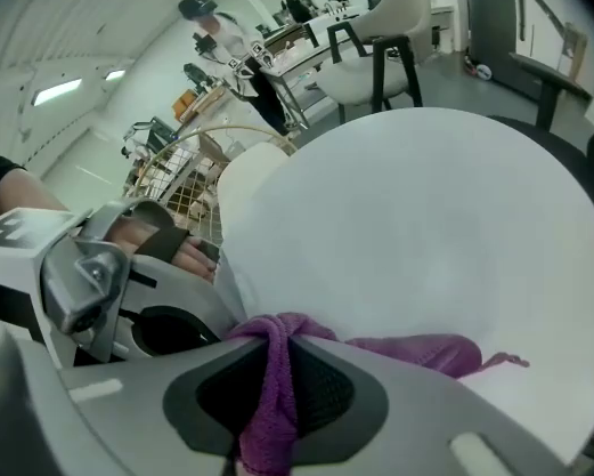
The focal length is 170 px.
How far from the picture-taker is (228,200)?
55.4cm

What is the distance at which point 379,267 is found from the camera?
0.15m

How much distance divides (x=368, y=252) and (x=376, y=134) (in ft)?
0.49

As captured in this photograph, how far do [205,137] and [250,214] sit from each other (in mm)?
1502

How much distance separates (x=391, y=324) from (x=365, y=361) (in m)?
0.08

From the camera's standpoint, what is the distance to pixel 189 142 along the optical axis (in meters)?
1.01

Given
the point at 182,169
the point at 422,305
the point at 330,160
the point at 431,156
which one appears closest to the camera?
the point at 422,305

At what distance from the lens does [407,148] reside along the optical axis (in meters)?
0.17

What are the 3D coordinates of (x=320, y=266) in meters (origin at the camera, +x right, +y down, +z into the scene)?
(0.025, 0.029, 0.174)

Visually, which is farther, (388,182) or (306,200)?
(306,200)

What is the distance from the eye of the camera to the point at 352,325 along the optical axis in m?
0.14

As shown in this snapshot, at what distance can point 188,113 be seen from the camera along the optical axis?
3.56m

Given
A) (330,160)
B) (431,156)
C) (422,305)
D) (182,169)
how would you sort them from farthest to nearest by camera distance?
(182,169)
(330,160)
(431,156)
(422,305)

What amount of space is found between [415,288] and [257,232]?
189 millimetres

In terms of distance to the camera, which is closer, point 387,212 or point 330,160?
point 387,212

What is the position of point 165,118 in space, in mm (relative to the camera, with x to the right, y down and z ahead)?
(-3803, -3686, 3784)

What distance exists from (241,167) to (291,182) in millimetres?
453

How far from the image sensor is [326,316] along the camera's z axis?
0.15 m

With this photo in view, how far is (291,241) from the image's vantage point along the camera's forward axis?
199mm

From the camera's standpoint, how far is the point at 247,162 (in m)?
0.58

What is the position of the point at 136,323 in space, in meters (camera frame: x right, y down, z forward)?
(-0.110, 0.058, 0.082)

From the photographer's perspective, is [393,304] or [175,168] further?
[175,168]

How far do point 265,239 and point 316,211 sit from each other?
0.07 metres
